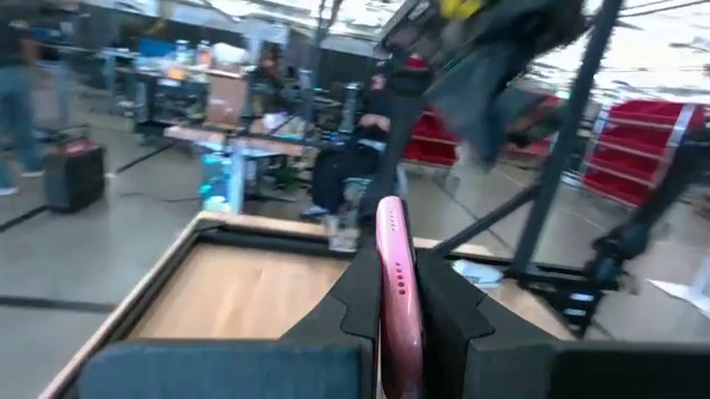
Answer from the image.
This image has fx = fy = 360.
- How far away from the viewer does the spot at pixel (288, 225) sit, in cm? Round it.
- About 86 centimeters
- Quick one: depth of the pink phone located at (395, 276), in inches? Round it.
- About 3 inches
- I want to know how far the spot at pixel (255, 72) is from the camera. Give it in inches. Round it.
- About 86 inches
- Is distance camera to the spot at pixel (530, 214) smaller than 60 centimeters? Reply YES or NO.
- NO
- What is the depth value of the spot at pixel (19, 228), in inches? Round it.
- About 80 inches
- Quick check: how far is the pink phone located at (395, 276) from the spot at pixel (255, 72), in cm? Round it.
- About 234 centimeters
